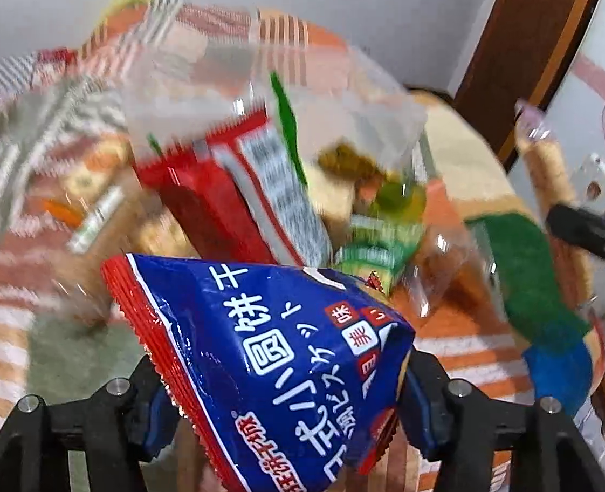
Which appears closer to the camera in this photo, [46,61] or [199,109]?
[199,109]

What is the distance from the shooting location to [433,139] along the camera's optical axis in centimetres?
36.9

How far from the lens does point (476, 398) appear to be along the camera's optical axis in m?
0.07

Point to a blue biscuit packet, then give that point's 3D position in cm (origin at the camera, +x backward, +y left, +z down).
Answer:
(268,362), at (-6.8, 0.7, 2.5)

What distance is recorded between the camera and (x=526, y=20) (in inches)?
51.84

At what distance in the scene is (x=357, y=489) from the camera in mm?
133

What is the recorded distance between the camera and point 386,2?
4.820 ft

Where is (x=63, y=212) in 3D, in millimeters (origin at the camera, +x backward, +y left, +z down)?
(-208, 186, -25)

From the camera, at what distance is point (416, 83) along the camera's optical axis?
80.64 inches

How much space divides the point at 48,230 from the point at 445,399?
272mm

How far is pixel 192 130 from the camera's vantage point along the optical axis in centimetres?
23.0

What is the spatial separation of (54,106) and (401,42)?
2.04 m

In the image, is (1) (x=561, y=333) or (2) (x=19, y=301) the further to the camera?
(1) (x=561, y=333)

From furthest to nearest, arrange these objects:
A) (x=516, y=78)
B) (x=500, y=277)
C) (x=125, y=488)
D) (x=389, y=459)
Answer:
(x=516, y=78) → (x=500, y=277) → (x=389, y=459) → (x=125, y=488)

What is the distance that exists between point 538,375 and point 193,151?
0.27 m

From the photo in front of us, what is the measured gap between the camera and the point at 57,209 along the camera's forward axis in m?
0.21

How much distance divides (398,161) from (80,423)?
32.6cm

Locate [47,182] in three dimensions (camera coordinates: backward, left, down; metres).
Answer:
(-0.239, 0.238, -0.058)
